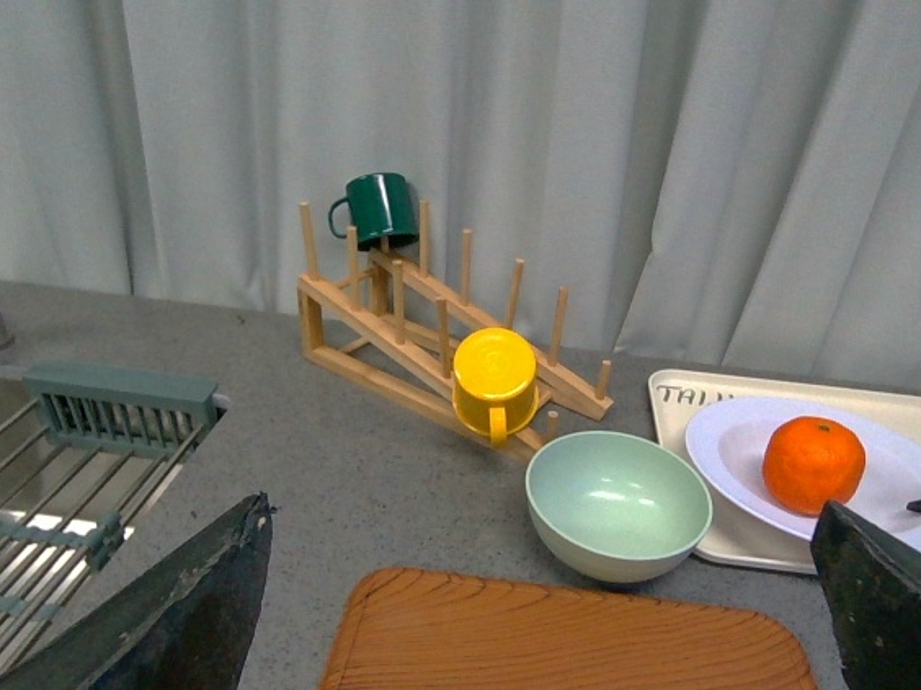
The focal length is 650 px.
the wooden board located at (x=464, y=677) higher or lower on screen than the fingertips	lower
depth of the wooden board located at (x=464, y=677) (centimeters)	39.5
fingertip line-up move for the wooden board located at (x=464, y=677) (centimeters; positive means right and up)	[-1.7, -27.7]
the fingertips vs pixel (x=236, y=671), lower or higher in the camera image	higher
